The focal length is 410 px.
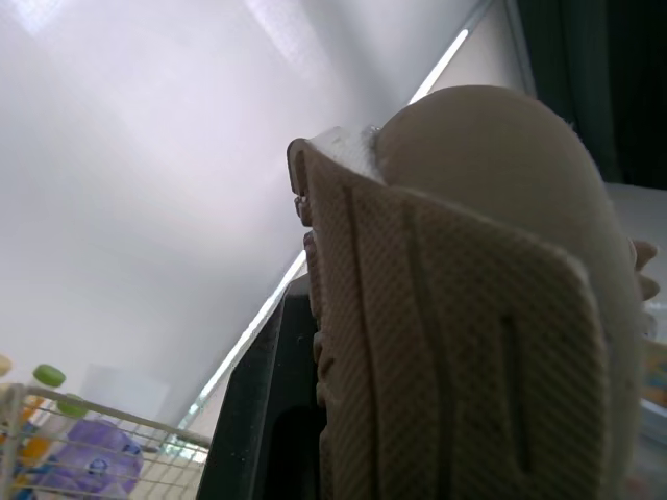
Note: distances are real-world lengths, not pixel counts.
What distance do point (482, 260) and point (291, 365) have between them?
1.43 inches

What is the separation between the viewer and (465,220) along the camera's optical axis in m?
0.061

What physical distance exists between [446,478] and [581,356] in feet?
0.086

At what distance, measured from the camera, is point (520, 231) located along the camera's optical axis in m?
0.061

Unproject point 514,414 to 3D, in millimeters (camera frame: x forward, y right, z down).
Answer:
(58, 25, 23)

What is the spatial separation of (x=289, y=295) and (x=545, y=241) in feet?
0.171

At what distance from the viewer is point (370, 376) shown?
65mm

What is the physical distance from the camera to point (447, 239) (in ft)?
0.199

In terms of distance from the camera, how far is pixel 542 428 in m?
0.057

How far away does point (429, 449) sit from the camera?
60 mm

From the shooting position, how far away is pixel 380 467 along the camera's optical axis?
0.063m

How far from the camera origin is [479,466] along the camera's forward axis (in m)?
0.059

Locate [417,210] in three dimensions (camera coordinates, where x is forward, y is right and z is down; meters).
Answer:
(0.062, 0.012, -0.006)

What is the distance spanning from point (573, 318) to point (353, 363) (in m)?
0.033

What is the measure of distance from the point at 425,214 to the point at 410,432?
0.109 feet

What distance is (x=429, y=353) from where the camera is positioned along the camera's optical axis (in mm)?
61

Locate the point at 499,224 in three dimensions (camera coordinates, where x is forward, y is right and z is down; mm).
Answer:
(62, 25, -4)
